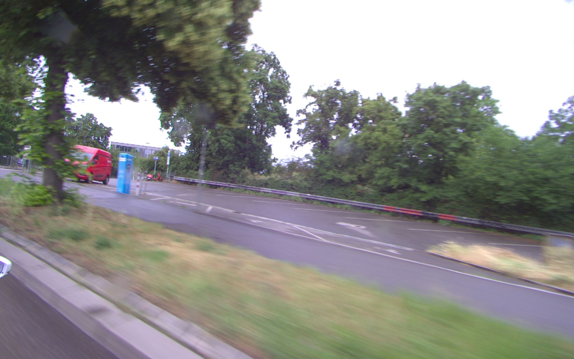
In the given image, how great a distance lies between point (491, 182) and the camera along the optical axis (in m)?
16.6

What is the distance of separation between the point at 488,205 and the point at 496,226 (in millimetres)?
1354

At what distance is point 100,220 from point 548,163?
775 inches

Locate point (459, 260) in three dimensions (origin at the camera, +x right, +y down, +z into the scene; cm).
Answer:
(521, 213, 896)

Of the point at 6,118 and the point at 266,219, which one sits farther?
the point at 6,118

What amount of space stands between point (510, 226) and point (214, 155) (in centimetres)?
2433

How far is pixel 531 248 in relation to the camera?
537 inches

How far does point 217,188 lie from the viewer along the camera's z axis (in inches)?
1184

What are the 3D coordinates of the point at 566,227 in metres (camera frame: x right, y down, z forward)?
(15.30, 2.09, 16.19)

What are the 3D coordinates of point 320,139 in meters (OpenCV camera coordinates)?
(2.87, -4.15, 26.32)

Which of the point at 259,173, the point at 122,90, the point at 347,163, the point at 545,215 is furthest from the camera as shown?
the point at 259,173

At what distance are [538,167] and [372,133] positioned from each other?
34.7 ft

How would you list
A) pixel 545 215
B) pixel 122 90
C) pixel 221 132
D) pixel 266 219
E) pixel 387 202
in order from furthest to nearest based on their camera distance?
pixel 221 132 > pixel 387 202 > pixel 545 215 > pixel 266 219 > pixel 122 90

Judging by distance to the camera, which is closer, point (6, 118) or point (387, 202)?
point (387, 202)

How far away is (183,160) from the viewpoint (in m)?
34.0

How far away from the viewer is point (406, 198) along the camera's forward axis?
20.6 meters

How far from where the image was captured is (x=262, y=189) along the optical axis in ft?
86.8

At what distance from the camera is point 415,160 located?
68.1 feet

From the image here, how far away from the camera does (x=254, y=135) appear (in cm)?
3261

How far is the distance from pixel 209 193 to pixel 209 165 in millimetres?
7504

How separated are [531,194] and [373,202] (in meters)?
9.10

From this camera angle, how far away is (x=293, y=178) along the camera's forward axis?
25.4m

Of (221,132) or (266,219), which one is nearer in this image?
(266,219)
